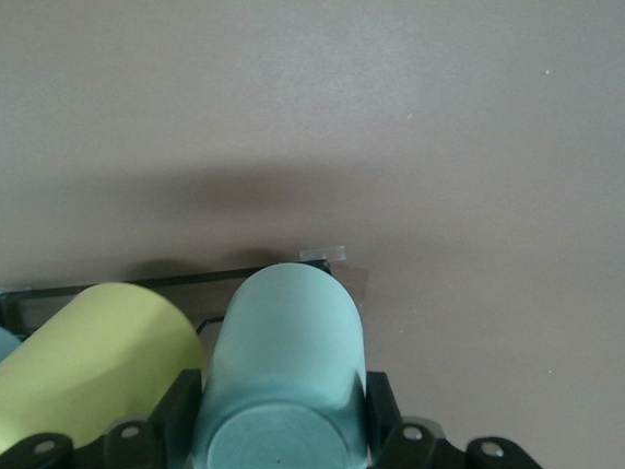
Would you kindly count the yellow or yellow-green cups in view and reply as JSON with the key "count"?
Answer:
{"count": 1}
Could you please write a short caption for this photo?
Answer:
Pastel cups rest near a black rack against a plain, light-coloured surface.
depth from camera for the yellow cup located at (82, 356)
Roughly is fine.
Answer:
about 162 millimetres
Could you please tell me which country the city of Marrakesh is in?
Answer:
Marrakesh is in Morocco.
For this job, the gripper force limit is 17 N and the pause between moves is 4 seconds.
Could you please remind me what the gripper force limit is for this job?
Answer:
The gripper force limit is 17 N.
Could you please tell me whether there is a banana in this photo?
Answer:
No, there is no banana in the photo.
